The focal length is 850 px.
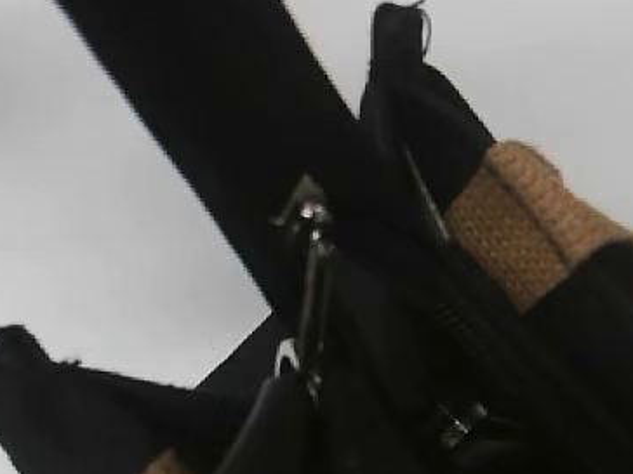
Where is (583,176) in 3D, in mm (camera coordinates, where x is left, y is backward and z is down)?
(-108, -347, -25)

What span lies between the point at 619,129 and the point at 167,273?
7.64 inches

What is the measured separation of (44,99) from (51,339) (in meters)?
0.11

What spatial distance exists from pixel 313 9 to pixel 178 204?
11.0 cm

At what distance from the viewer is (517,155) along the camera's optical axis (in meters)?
0.16

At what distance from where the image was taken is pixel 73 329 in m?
0.33

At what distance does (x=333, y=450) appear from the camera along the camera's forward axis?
98 millimetres

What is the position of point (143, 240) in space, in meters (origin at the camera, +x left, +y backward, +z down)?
(0.070, -0.346, 0.001)

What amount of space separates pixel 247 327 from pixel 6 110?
0.14 metres

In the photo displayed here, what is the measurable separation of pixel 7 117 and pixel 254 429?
1.008 feet

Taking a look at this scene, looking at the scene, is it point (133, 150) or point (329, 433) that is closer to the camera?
point (329, 433)

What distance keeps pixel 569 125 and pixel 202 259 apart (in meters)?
0.16

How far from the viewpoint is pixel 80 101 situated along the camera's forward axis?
0.37m

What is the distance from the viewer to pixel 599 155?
35.0 centimetres

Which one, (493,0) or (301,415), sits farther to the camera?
(493,0)

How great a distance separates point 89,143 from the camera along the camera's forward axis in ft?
1.19

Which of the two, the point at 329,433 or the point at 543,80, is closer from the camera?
the point at 329,433

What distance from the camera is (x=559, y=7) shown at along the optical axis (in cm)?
37.9

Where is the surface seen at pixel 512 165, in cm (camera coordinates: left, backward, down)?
(-3.7, -16.1, -1.3)

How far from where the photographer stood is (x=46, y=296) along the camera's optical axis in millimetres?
339

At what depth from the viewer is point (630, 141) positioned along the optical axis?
1.154ft
